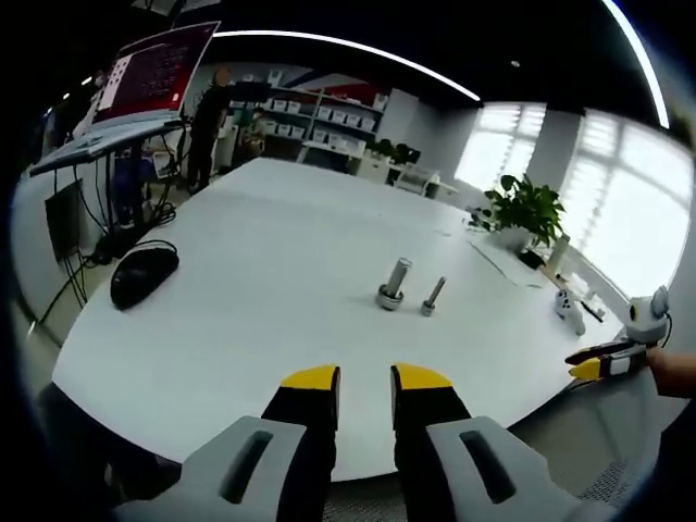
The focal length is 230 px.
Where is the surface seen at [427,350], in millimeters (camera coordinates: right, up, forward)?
(81, -103, 256)

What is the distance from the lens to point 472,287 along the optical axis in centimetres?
43.7

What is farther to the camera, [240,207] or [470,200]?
[470,200]

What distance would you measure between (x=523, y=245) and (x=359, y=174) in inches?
102.49

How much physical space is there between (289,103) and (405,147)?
321.5cm

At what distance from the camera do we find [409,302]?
1.082ft

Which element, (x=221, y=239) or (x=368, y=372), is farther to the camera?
(x=221, y=239)

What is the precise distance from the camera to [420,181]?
127.94 inches

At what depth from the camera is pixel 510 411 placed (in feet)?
0.62

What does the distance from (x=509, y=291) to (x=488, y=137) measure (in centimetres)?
479.1

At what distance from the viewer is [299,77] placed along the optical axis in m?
4.28

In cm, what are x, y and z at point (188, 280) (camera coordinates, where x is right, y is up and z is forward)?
(-21.3, -1.9, 22.7)

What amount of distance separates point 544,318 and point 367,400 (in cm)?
50.9

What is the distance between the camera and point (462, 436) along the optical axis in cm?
5.3

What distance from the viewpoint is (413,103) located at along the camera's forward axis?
4.91 meters

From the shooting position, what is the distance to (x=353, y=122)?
500.0cm

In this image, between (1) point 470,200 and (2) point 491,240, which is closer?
(2) point 491,240

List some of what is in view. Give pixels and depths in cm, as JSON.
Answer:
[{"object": "white table", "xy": [272, 272], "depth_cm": 29.5}, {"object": "threaded stud", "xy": [396, 282], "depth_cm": 29.1}]
